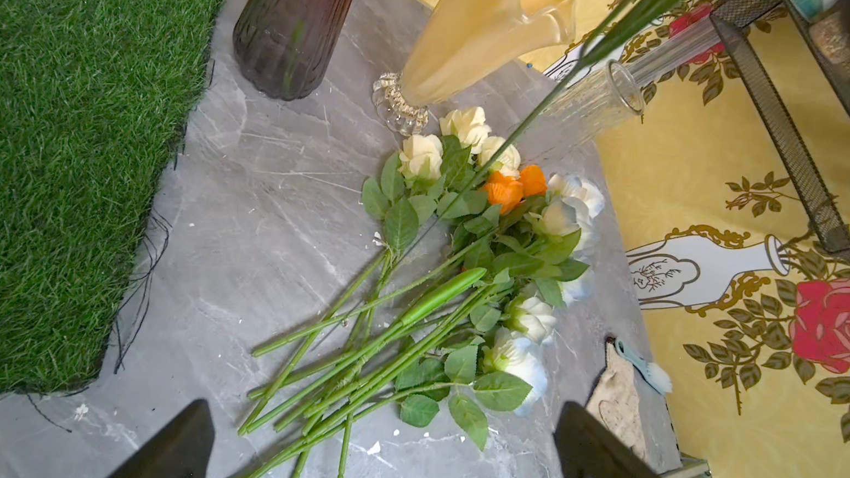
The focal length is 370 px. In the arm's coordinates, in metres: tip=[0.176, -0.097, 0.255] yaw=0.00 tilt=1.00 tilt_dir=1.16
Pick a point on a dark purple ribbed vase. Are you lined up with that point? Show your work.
Dark purple ribbed vase: at (290, 22)
Spot straight below the gripper: (211, 397)
Offset right in the image ≈ 0.004 m
Offset up in the image ≈ 0.298 m
Image right, in the arm's axes = (cos(yaw), sin(yaw)) = (cos(0.00), sin(0.00)) = (1.000, 0.000)
Image up, in the arm's axes = (-sin(yaw), cos(yaw)) = (0.000, 1.000)
Move = offset right × image right + offset up × image up = 0.004 × (1.000, 0.000) + 0.298 × (0.000, 1.000) = (0.004, 0.298) m
Target = tip + move = (0.176, -0.097) + (0.004, 0.298) = (0.180, 0.201) m
Length of the move = √(0.004² + 0.298²) = 0.298 m
Lined up (within 0.02 m)? 0.298 ≥ 0.02, so no
